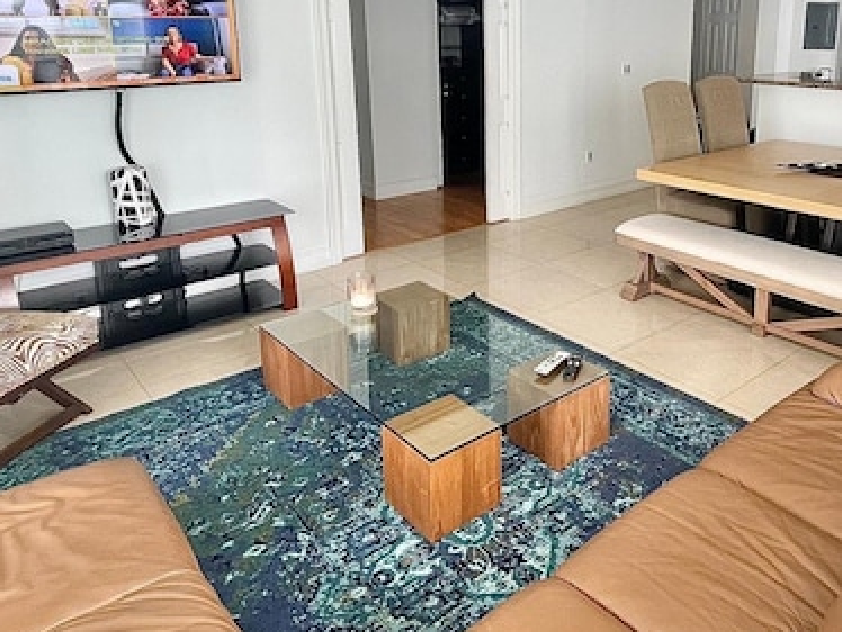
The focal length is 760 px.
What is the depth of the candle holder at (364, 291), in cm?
315.4
